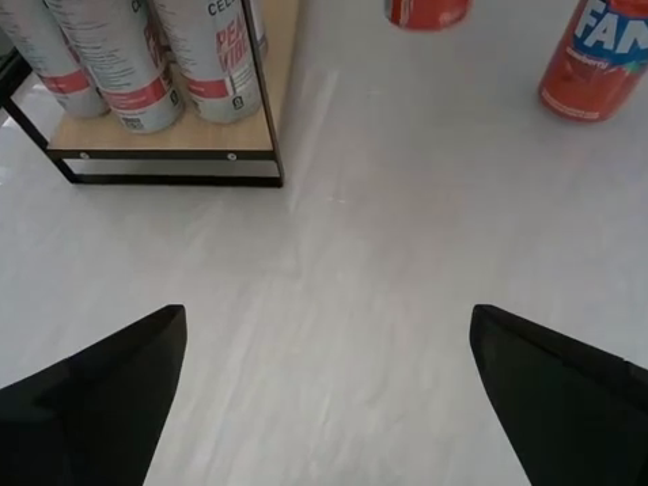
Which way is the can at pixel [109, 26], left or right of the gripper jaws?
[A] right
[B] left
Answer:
[B]
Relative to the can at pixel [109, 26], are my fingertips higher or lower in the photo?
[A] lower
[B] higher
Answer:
[A]
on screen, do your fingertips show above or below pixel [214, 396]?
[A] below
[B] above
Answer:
[B]
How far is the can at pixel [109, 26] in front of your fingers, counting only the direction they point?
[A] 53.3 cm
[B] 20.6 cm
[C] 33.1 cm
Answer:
[B]
